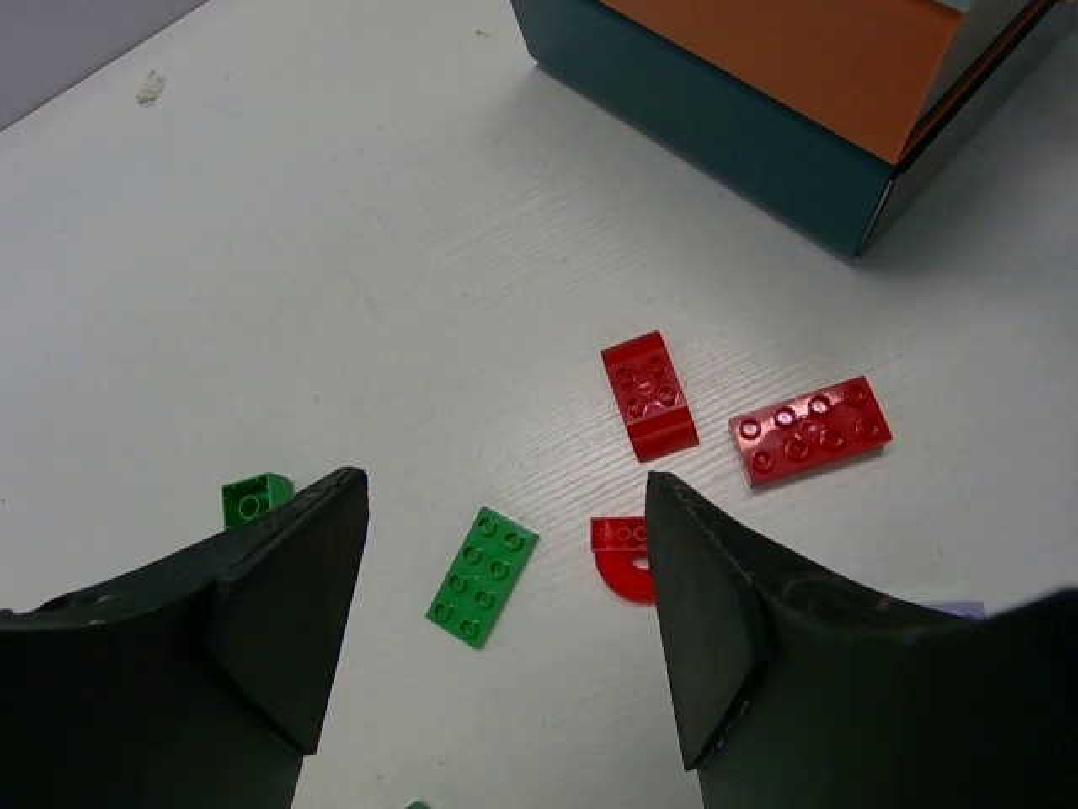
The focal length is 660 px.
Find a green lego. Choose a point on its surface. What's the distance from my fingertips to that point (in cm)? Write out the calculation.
Where the fingertips would meet: pixel (502, 485), depth ≈ 14.9 cm
Green lego: pixel (489, 565), depth ≈ 32.9 cm
Forward = object depth − fingertip depth = 32.9 − 14.9 = 18.0 cm
Right of the fingertips ≈ -1.3 cm
Down from the fingertips ≈ 6.0 cm
Straight-line distance = √(forward² + right² + down²) = √(18.0² + (-1.3)² + 6.0²) = 19.0 cm
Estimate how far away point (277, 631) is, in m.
0.098
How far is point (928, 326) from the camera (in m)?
0.314
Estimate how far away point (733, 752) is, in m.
0.087
